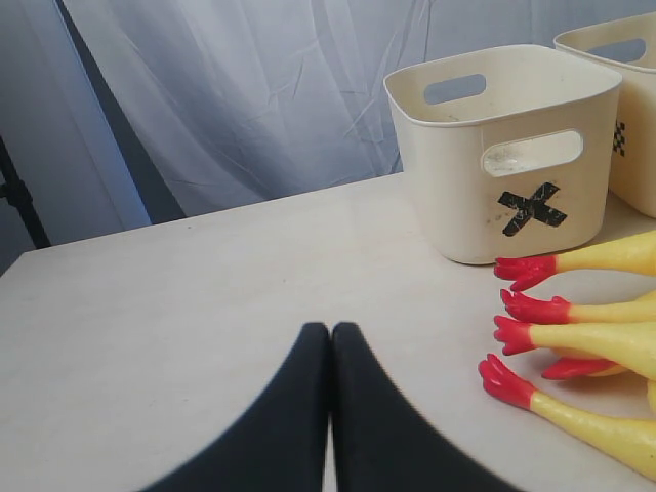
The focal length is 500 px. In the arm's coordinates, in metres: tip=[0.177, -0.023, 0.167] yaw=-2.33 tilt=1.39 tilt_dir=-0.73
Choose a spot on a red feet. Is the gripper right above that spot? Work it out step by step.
Red feet: pixel (523, 272)
Where the gripper would land: below the image
Offset right in the image ≈ 0.106 m
Offset up in the image ≈ 0.180 m
Image right, in the arm's axes = (cos(yaw), sin(yaw)) = (cos(-2.33), sin(-2.33)) = (-0.688, -0.725)
Image up, in the arm's axes = (-sin(yaw), cos(yaw)) = (0.725, -0.688)
Move = offset right * image right + offset up * image up = 0.106 * (-0.688, -0.725) + 0.180 * (0.725, -0.688) = (0.058, -0.201) m
New position = tip + move = (0.177, -0.023) + (0.058, -0.201) = (0.235, -0.224) m
Distance to move = sqrt(0.058^2 + (-0.201)^2) = 0.209 m
Lined up (within 0.02 m)? 0.209 >= 0.02, so no
